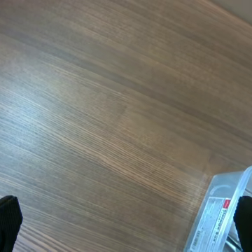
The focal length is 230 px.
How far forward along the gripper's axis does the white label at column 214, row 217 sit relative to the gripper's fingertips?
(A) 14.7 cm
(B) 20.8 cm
(A) 14.7 cm
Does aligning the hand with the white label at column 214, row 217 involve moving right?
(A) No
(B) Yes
(B) Yes
